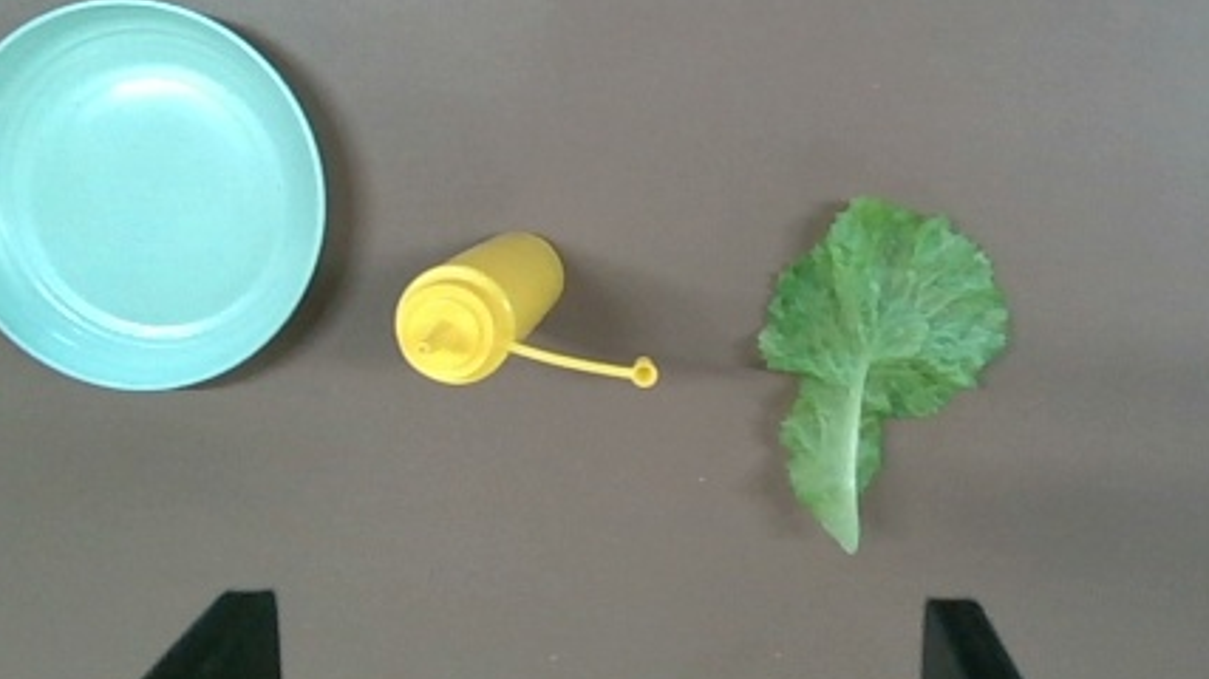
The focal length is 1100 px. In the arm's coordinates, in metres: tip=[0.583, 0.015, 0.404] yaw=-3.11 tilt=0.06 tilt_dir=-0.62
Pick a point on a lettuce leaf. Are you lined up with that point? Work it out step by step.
Lettuce leaf: at (879, 335)
Spot straight below the gripper: (692, 276)
Error right in the image ≈ 0.093 m
Error up in the image ≈ -0.028 m
Image right, in the arm's axes = (cos(yaw), sin(yaw)) = (cos(-3.11), sin(-3.11)) = (-1.000, -0.032)
Image up, in the arm's axes = (-sin(yaw), cos(yaw)) = (0.032, -1.000)
Move = error right * image right + error up * image up = 0.093 * (-1.000, -0.032) + (-0.028) * (0.032, -1.000) = (-0.094, 0.025) m
New position = tip + move = (0.583, 0.015) + (-0.094, 0.025) = (0.489, 0.040) m
Distance to move = sqrt((-0.094)^2 + 0.025^2) = 0.097 m
Lined up (within 0.02 m)? 0.097 >= 0.02, so no
